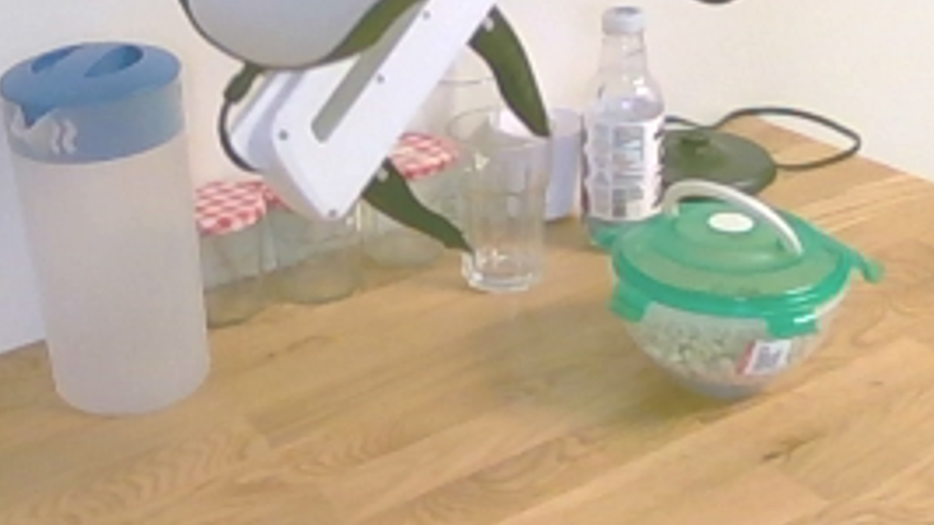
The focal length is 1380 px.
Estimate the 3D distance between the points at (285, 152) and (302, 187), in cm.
2.3
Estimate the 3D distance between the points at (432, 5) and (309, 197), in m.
0.126
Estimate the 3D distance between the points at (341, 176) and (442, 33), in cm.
9.9
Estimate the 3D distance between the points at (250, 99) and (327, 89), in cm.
4.2
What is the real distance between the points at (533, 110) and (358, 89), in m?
0.138
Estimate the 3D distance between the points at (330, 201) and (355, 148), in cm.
3.1
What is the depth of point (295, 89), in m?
0.717
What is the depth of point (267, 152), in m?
0.717
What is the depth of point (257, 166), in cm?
73.9
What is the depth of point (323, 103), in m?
0.732
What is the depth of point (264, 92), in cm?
72.2
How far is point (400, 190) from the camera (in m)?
0.782
